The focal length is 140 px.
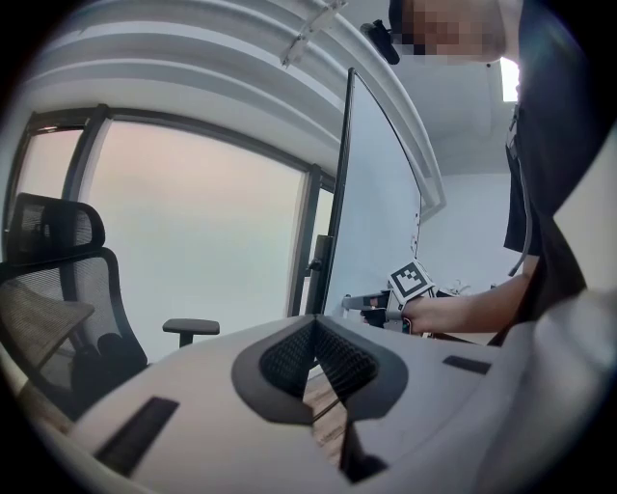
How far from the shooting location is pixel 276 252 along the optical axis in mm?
1112

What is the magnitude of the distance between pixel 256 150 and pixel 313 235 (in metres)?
0.807

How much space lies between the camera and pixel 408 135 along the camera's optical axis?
0.847 m

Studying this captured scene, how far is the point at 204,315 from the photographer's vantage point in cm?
80.5

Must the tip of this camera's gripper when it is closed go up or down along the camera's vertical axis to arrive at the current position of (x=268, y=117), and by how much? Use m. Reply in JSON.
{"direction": "up", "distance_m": 0.790}

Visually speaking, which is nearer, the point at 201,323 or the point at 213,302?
the point at 201,323

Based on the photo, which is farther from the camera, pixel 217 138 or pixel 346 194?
pixel 217 138

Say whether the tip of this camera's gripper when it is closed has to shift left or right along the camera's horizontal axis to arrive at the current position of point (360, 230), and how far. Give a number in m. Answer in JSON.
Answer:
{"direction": "right", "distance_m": 0.121}

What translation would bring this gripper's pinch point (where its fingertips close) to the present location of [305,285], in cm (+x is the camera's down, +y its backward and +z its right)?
(28.8, -109.9, -6.0)

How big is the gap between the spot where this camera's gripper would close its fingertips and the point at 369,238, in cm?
36.0

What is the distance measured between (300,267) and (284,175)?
2.503ft

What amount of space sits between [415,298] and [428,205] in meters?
2.402

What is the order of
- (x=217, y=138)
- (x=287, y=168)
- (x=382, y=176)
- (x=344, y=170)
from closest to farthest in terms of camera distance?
(x=344, y=170) → (x=382, y=176) → (x=217, y=138) → (x=287, y=168)

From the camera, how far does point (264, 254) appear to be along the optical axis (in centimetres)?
105.5

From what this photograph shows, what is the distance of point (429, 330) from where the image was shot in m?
0.207

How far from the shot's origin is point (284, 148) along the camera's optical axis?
0.964m

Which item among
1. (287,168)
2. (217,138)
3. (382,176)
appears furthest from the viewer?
(287,168)

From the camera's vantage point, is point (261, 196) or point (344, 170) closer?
point (344, 170)

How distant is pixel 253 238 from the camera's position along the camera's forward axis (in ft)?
3.249

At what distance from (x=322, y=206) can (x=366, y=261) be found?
95.5 centimetres

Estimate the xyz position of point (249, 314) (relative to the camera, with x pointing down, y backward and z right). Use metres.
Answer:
(0.530, -1.005, -0.476)

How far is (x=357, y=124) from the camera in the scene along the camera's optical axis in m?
0.318

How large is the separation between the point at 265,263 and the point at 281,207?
448mm

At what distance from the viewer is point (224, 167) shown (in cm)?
81.5

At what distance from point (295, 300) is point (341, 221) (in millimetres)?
1019

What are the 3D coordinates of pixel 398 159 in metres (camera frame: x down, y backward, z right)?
(-0.417, -0.586, 0.425)

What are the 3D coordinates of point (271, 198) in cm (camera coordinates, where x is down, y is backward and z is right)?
(-35.3, -104.6, -30.1)
